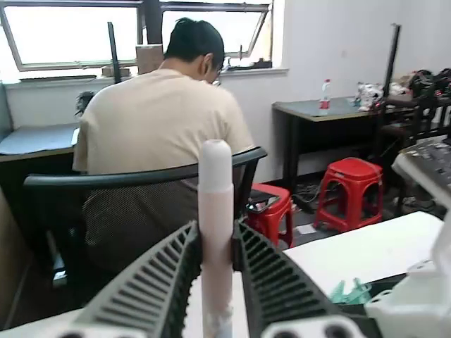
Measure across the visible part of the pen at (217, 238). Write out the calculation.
True size ≈ 1.1 cm
Opposite edges: (201, 238), (230, 238)
Apparent size = 230 − 201 = 29 px
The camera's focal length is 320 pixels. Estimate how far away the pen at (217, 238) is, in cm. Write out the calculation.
Distance from the camera = focal length × true size / apparent size = 320 × 1.1 / 29 = 12.1 cm
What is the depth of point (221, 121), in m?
0.814
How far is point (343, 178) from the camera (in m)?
2.018
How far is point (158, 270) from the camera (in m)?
0.098
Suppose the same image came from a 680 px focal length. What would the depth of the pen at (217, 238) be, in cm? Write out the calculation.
Distance from the camera = focal length × true size / apparent size = 680 × 1.1 / 29 = 25.8 cm
